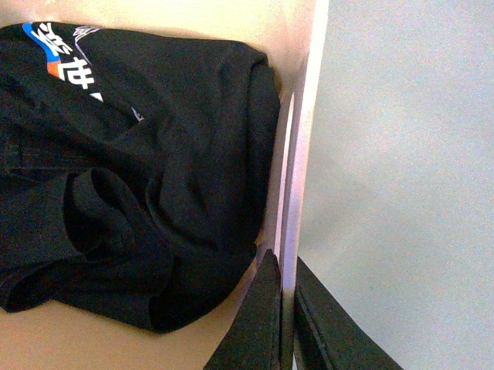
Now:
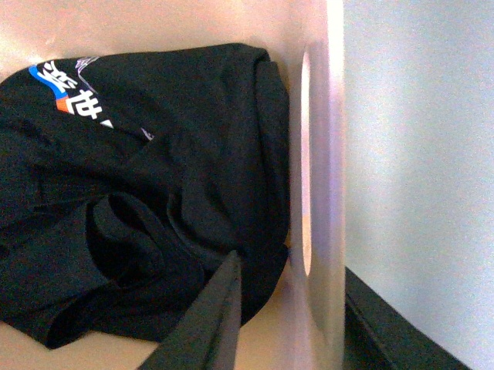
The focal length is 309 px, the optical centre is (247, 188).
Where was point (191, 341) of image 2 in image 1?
on the gripper
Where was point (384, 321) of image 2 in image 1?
on the gripper
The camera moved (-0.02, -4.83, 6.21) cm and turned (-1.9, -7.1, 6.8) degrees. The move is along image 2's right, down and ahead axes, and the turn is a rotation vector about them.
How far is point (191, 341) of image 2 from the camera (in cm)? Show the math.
Same point in image 1: it moves with the camera, so can't triangulate
Depth ≈ 6.4 cm
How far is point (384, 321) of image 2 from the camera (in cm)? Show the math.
Same point in image 1: it moves with the camera, so can't triangulate
Depth ≈ 6.7 cm
